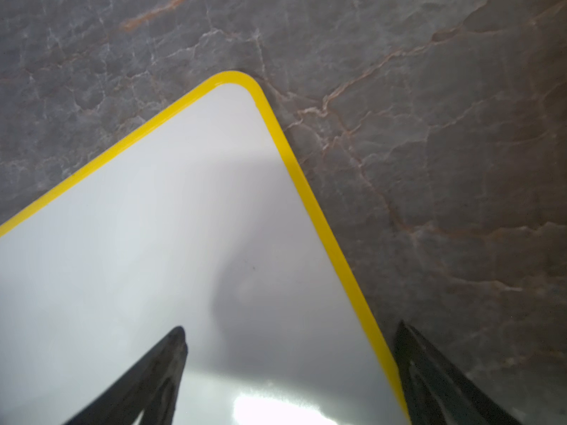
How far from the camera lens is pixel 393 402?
96mm

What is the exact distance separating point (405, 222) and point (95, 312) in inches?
6.32

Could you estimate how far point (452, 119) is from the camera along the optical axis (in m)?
0.096

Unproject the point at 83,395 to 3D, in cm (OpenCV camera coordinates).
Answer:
(-10.4, 8.8, 12.8)

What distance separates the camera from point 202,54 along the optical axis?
126mm

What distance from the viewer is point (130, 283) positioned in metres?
0.126

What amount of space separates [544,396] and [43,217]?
0.819 feet

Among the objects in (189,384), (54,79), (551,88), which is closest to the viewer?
(551,88)

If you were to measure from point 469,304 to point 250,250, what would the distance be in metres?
0.092

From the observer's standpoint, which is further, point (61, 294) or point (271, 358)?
point (61, 294)

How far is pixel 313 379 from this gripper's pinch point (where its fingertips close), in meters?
0.022

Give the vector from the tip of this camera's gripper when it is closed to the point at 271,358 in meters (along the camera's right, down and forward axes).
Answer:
(-0.008, 0.013, 0.012)

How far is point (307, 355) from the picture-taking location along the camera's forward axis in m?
0.105

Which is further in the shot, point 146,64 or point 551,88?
point 146,64

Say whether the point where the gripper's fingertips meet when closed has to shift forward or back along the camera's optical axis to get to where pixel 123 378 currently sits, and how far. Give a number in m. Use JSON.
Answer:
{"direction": "back", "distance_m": 0.023}

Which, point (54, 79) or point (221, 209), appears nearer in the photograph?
point (221, 209)

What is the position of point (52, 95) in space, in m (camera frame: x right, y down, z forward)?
(-0.144, -0.068, 0.150)

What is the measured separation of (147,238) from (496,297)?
157mm

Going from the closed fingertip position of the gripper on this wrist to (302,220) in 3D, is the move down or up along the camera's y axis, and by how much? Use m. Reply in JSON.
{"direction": "up", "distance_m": 0.045}

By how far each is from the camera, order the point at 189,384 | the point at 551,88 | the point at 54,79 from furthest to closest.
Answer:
the point at 54,79 → the point at 189,384 → the point at 551,88

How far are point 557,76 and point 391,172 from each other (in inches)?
2.76

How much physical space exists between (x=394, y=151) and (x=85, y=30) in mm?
194

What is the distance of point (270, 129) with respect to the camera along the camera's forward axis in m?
0.114

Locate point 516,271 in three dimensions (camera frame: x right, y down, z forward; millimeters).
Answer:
(88, 21, 88)

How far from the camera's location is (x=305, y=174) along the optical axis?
0.357 feet

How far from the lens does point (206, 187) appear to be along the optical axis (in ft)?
0.392

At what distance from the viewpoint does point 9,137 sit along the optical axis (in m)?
0.156
